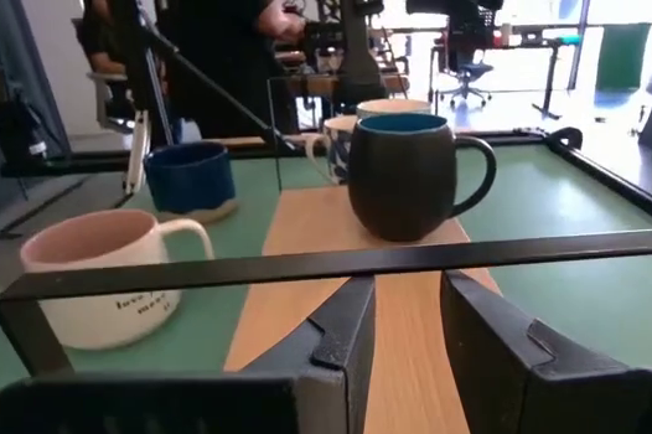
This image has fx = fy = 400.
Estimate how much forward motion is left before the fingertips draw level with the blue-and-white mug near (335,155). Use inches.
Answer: Around 17.2 inches
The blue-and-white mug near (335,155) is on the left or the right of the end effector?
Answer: Left
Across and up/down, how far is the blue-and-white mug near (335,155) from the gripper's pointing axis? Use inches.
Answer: Left by 2.9 inches; down by 1.9 inches
